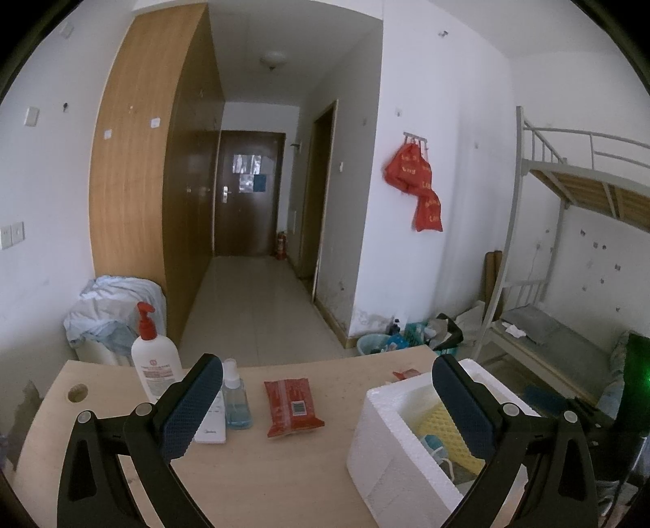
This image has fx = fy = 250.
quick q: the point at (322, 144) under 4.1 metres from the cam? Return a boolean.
true
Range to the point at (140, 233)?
1.2 metres
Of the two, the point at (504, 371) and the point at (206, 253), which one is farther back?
the point at (206, 253)
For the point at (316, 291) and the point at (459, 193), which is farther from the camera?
the point at (316, 291)
